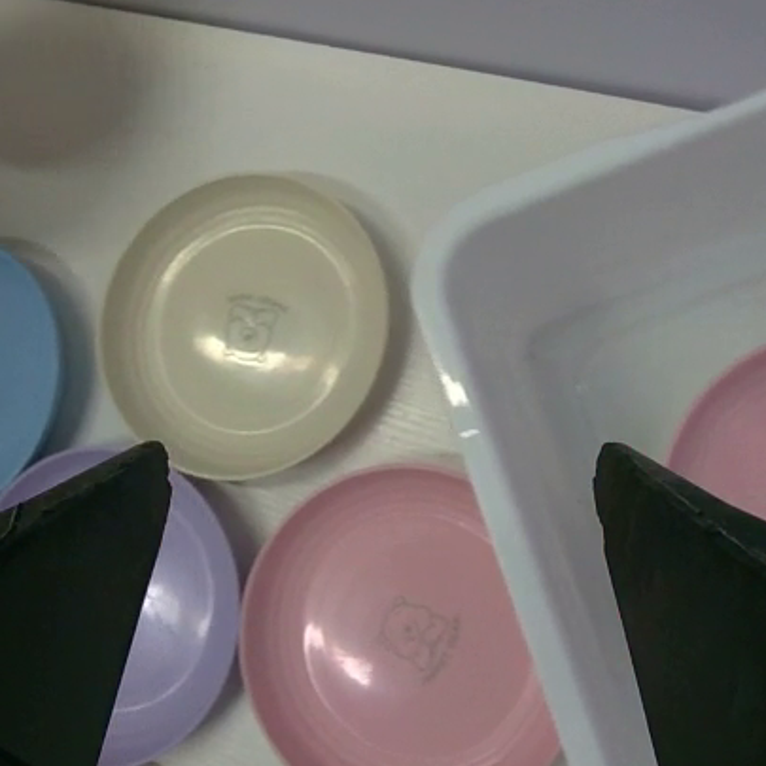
Panning which way, right or left, would be a mistake if you want the purple plate @ (182, 653) centred in the shot?
right

Turn this picture through a half turn: is the plastic bin @ (598, 284) then on the left or right of it?
left

